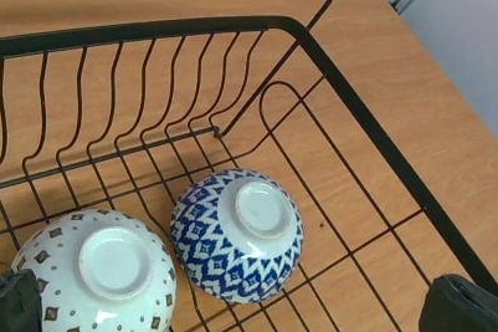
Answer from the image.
Which way, left or right, is the wrong direction to pan the camera to centre the speckled bowl at (x=104, y=274)? right
Someone directly behind the camera, looking where it looks, wants to face the speckled bowl at (x=104, y=274). Should they turn right or left? left
